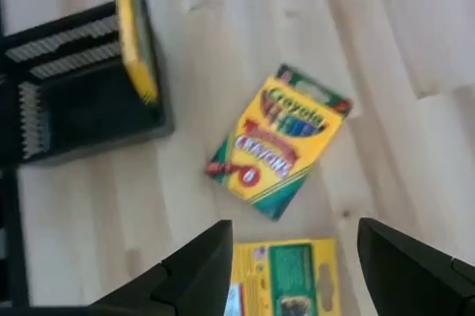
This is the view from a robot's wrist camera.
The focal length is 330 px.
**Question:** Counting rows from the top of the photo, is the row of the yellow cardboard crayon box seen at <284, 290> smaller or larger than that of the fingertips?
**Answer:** larger

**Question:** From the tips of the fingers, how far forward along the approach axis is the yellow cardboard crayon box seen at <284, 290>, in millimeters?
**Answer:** 107 millimeters

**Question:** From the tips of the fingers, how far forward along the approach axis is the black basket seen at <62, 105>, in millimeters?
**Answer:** 221 millimeters

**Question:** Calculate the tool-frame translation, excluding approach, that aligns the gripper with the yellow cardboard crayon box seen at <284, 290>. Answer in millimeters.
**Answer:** left: 1 millimeter / down: 105 millimeters

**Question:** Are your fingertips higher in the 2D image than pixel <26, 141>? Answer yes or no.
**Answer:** no

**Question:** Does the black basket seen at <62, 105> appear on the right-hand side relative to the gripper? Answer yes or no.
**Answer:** no

